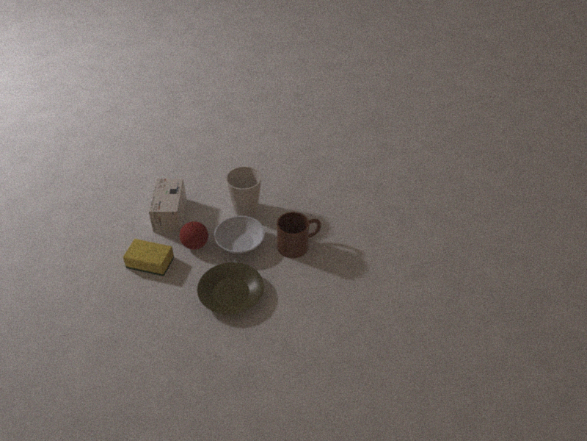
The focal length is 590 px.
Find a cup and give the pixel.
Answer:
[246,196]

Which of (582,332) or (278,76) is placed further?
(278,76)

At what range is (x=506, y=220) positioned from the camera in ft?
4.923

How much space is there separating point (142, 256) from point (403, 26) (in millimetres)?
1434

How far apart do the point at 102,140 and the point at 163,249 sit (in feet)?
1.752

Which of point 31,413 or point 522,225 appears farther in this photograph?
point 522,225

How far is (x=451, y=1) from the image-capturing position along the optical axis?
7.870ft

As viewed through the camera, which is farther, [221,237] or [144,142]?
[144,142]

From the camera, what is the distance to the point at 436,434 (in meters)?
1.095

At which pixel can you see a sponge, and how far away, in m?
[148, 257], 1.348 m

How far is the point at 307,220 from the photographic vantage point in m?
1.378

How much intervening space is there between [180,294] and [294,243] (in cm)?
28.3

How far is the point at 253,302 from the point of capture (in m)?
1.286

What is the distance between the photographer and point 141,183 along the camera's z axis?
5.213ft

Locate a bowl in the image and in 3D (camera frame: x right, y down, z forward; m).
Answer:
(239, 234), at (-0.132, 0.035, 1.450)

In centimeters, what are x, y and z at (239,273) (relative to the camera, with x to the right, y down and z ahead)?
(-12.3, 12.2, 135.4)

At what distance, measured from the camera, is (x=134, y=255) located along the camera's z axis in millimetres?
1352

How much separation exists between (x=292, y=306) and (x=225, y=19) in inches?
54.64

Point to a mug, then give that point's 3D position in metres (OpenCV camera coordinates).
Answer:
(294, 241), at (0.003, 0.048, 1.361)

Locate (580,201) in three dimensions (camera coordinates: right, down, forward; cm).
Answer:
(75.4, -5.1, 155.4)

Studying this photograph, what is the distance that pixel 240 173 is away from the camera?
148.6 centimetres
